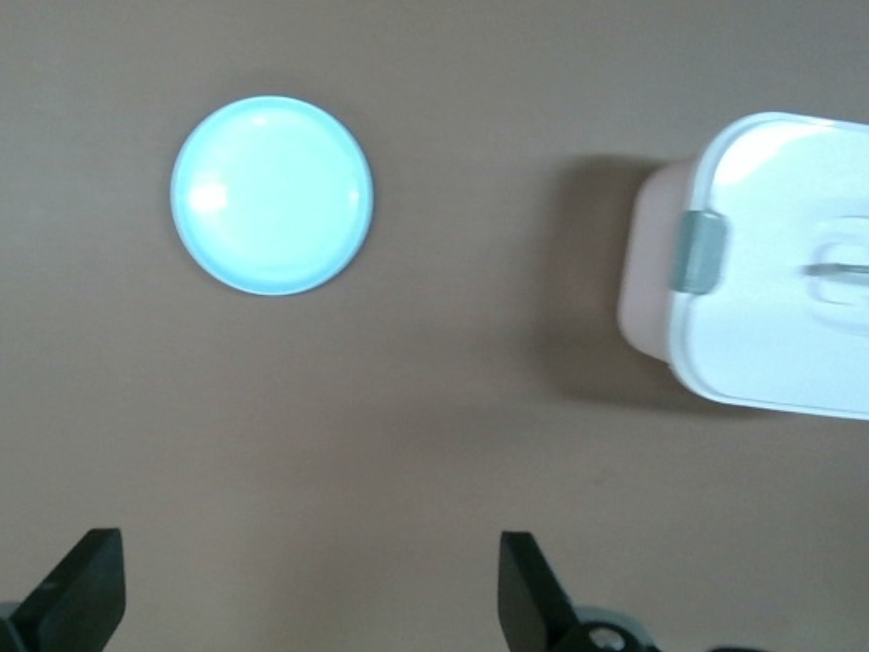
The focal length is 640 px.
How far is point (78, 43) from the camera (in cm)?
58.6
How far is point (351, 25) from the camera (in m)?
0.608
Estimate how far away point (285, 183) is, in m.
0.615
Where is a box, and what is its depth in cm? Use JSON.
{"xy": [782, 270], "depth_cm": 51.5}
